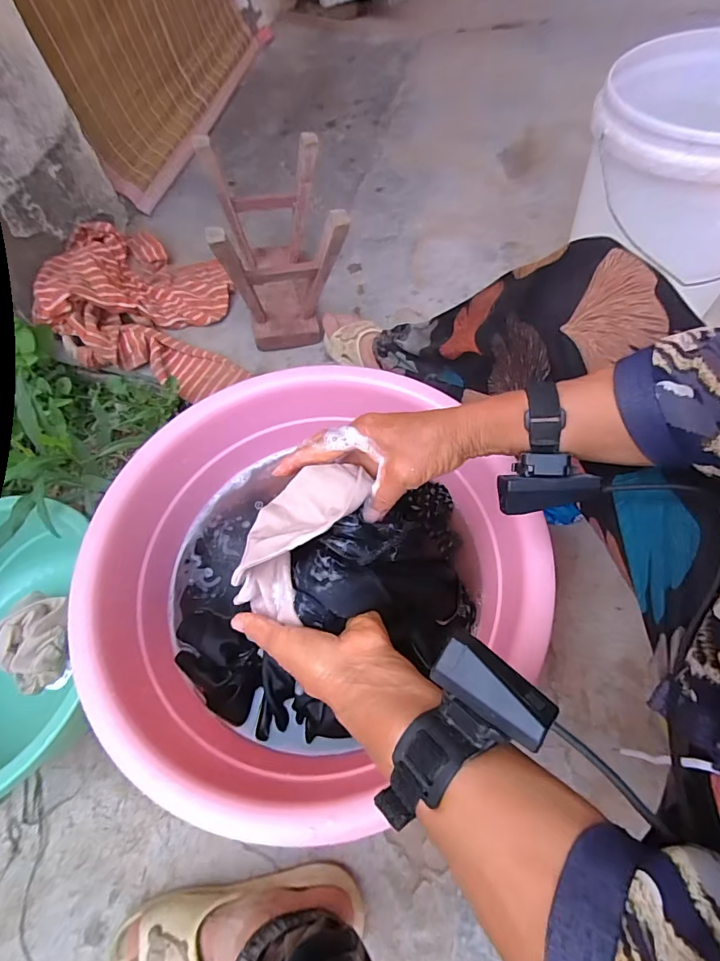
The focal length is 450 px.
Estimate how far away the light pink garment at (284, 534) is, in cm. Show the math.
Opposite edges: (335, 464), (257, 614)
Real span ≈ 13.9 cm
Span in pixels = √((335 - 257)² + (614 - 464)²) = 169 px
Distance from the camera = focal length × real span / span in pixels = 450 × 13.9 / 169 = 37.0 cm
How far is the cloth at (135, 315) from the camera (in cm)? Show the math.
Opposite edges: (33, 298), (249, 373)
Real span ≈ 42.5 cm
Span in pixels = √((249 - 33)² + (373 - 298)²) = 229 px
Distance from the camera = focal length × real span / span in pixels = 450 × 42.5 / 229 = 83.5 cm
